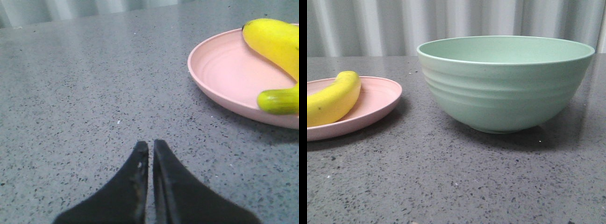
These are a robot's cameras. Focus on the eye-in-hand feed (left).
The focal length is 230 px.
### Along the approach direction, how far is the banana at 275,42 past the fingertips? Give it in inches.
5.7 inches

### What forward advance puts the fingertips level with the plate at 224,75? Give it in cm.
15.9 centimetres

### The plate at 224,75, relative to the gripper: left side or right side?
right

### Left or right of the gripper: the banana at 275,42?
right

